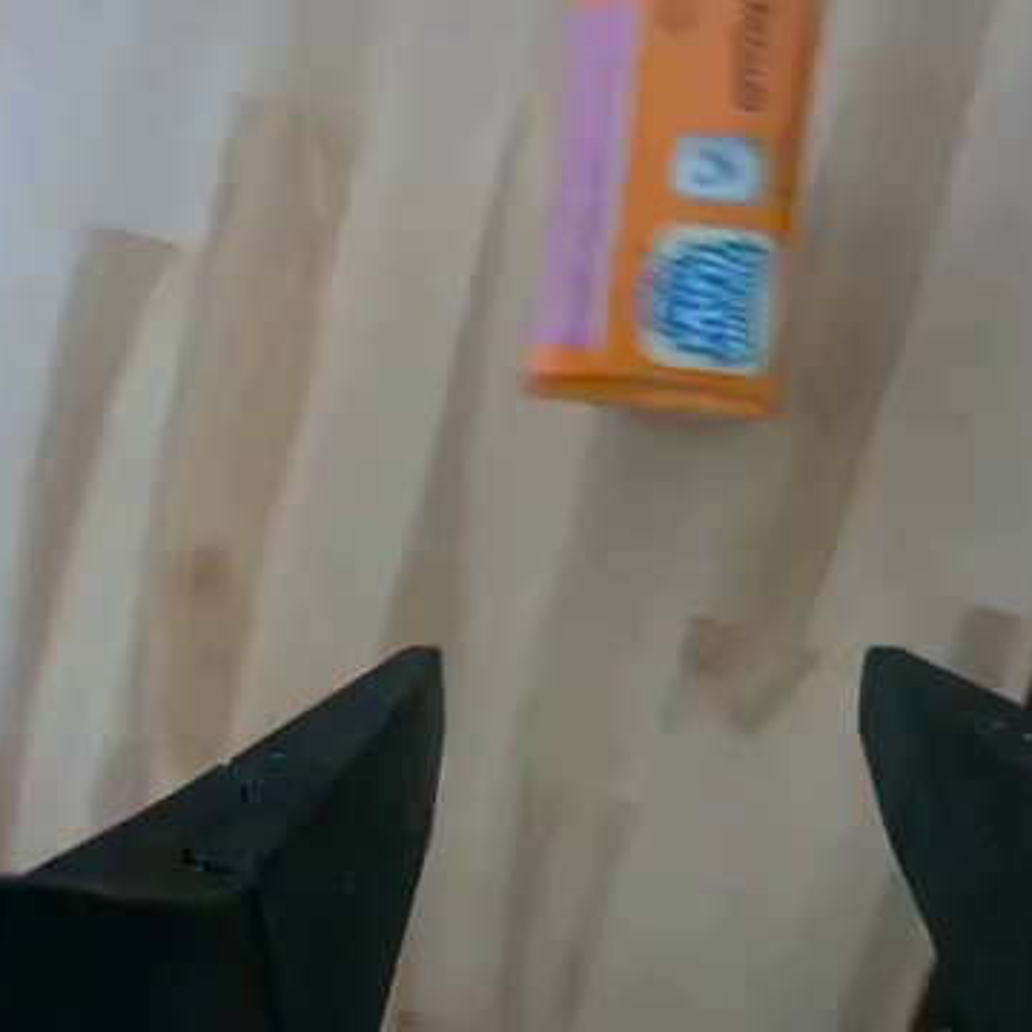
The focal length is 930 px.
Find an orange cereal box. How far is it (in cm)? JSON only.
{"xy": [680, 199], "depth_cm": 14.6}
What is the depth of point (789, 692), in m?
0.278
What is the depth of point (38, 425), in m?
0.307
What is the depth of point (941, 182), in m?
0.254
